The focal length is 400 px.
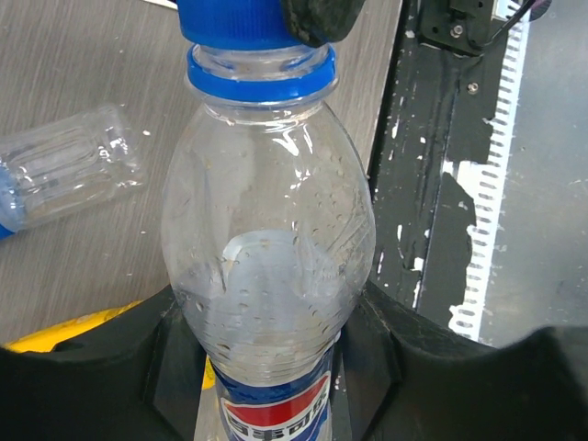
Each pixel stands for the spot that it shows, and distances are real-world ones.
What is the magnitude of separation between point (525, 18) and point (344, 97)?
215 millimetres

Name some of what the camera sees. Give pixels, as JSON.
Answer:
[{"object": "clear Pepsi bottle", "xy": [266, 211]}]

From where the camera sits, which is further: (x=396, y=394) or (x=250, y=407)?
(x=250, y=407)

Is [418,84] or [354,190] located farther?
[418,84]

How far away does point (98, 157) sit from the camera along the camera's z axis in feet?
0.836

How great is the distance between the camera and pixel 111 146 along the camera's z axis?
25.9 cm

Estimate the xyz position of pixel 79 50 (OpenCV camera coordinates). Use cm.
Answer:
(-17.2, -13.6, 31.0)

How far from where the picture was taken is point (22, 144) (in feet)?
0.825

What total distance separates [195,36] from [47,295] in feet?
0.974

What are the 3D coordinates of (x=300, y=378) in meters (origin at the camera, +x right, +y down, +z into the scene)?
(0.002, 0.044, 0.111)

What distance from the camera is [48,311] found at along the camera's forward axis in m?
0.294

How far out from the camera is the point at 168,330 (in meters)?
0.085

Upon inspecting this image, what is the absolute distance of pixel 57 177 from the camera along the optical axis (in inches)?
9.89

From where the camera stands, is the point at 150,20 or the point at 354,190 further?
the point at 150,20

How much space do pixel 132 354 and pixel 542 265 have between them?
42.2cm

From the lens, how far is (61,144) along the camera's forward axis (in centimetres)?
25.3

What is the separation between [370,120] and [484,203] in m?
0.134

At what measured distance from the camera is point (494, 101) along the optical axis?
39.0 cm
